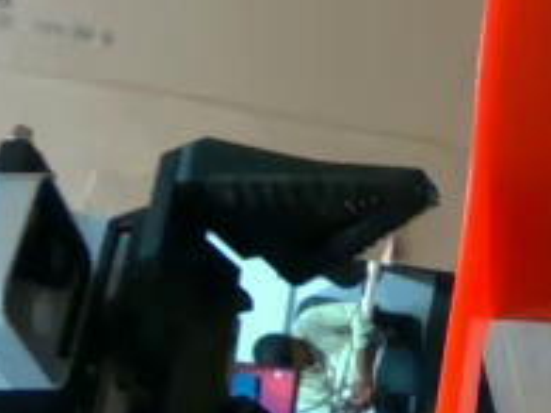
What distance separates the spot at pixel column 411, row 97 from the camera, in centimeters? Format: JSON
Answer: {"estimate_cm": 100.5}
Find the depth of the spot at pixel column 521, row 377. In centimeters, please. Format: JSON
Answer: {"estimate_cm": 79.1}
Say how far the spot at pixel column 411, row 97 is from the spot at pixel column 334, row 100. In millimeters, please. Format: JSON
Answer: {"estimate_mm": 83}
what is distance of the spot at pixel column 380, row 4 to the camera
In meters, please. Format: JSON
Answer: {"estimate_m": 0.964}
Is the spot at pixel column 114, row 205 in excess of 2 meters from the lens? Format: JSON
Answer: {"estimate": false}
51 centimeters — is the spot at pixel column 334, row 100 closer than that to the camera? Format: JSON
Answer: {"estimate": false}
